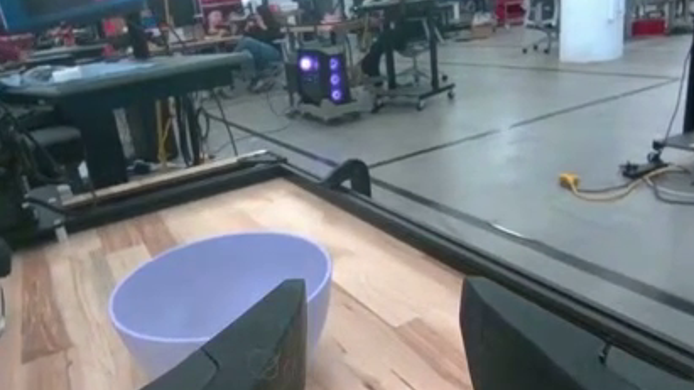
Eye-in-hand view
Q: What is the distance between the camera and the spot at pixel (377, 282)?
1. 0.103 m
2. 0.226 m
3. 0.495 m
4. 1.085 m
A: 3
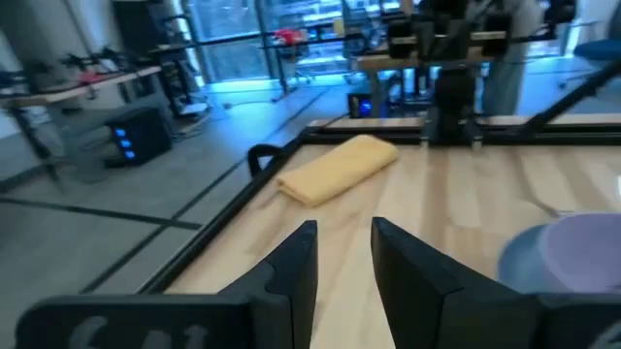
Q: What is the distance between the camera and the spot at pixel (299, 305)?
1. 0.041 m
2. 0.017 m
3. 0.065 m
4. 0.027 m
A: 3
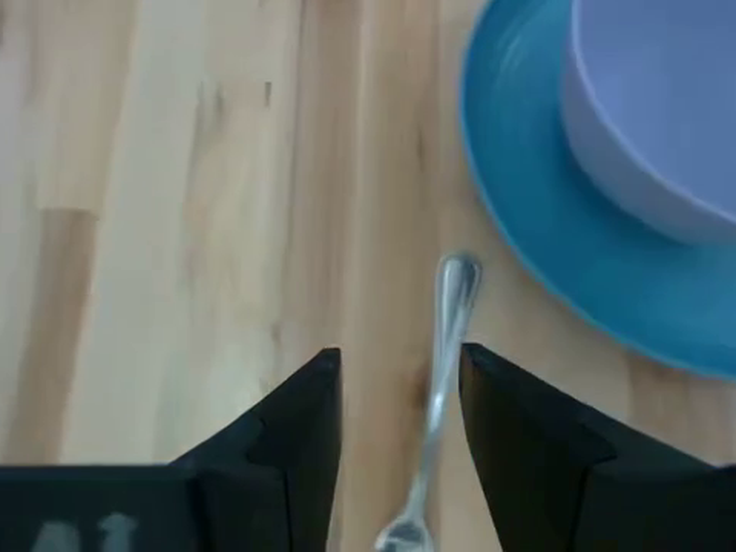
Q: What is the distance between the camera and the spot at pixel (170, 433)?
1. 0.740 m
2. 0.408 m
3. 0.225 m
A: 3
